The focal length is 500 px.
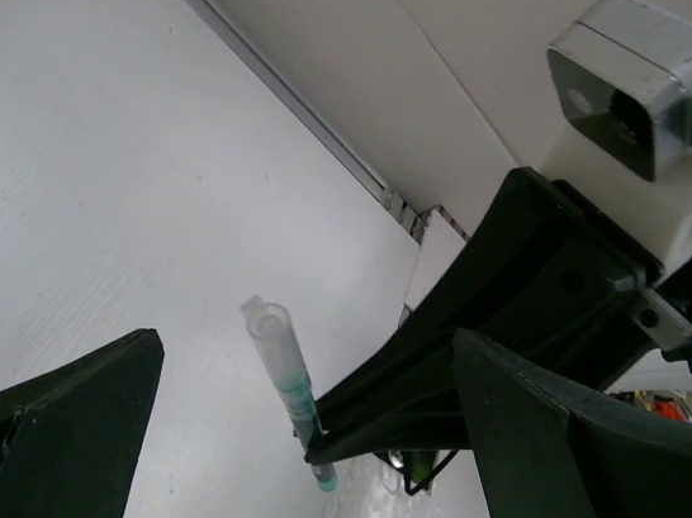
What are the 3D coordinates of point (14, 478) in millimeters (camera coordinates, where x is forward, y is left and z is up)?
(76, 54, -36)

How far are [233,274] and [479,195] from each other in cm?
41.9

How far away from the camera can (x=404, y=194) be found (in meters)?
0.791

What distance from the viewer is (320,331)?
0.561m

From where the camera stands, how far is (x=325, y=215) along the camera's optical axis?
0.625 meters

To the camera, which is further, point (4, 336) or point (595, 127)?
point (4, 336)

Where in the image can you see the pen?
[288, 385]

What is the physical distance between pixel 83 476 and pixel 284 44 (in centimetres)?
65.9

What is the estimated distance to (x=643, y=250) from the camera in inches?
6.30

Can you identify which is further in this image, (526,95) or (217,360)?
(526,95)

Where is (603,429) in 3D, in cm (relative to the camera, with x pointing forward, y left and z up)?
(7.3, -3.8, -2.5)

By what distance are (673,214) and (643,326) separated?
0.116ft

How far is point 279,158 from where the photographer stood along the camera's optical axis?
0.601 m

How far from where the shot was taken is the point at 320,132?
26.90 inches

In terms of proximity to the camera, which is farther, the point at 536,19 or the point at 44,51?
the point at 536,19

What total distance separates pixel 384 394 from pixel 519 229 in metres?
0.074

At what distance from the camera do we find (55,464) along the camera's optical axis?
8.8cm

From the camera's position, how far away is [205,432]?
43.0 centimetres
